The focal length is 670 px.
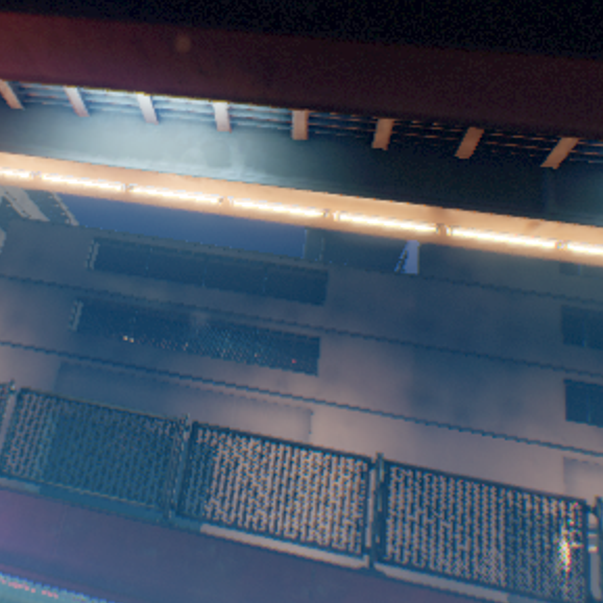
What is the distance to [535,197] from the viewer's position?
48.8ft

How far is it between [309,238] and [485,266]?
27937 mm

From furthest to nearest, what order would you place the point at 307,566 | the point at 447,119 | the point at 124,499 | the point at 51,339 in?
the point at 51,339, the point at 447,119, the point at 124,499, the point at 307,566

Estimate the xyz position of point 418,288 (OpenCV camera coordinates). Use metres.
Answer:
(4.92, -0.85, 31.04)

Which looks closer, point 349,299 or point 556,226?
point 556,226

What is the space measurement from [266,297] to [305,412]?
5.05 meters

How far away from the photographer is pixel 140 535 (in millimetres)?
8479

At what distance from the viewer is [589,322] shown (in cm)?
3170

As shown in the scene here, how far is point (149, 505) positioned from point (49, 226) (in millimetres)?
25195

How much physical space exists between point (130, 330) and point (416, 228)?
59.5 ft

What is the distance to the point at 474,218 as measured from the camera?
49.5 feet

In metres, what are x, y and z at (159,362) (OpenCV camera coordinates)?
(-6.32, 2.48, 29.82)

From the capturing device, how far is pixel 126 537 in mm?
8464

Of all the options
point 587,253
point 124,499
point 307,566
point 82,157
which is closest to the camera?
point 307,566

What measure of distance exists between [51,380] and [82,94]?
59.0 ft

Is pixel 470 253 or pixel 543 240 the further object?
pixel 470 253

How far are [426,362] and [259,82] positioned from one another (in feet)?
69.1

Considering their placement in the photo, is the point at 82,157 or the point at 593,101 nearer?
the point at 593,101

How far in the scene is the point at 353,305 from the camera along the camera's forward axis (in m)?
30.8

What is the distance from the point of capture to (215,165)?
14.9 meters

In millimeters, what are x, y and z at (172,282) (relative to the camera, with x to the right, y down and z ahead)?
(-6023, -976, 30749)

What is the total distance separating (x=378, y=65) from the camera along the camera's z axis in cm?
1006

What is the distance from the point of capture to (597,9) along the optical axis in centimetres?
974
